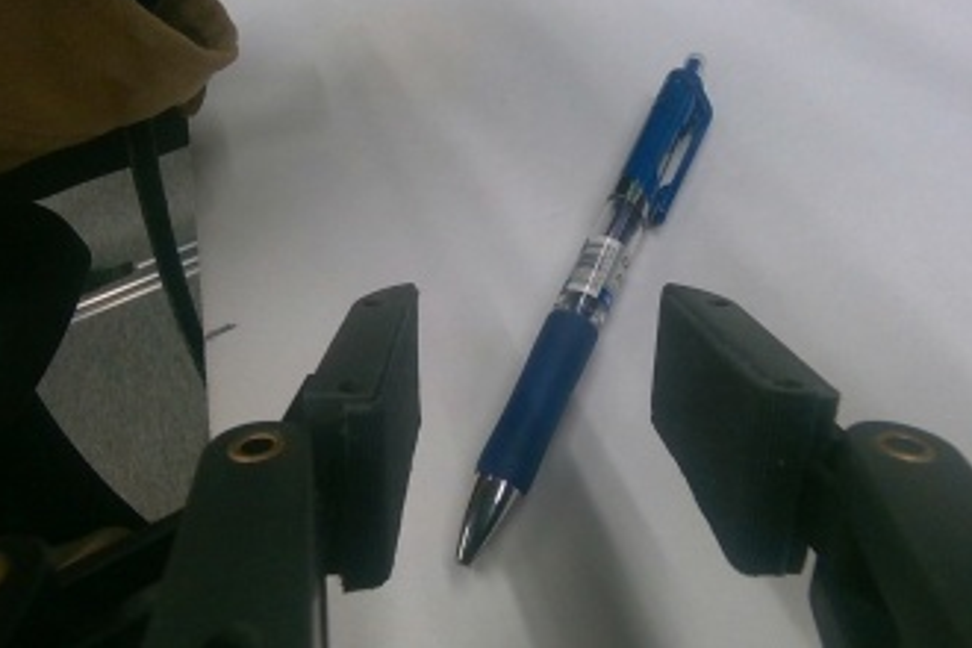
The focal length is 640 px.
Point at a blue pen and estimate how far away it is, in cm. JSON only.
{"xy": [678, 122], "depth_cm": 17.1}
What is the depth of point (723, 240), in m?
0.155
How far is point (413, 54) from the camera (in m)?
0.228
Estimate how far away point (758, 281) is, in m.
0.146
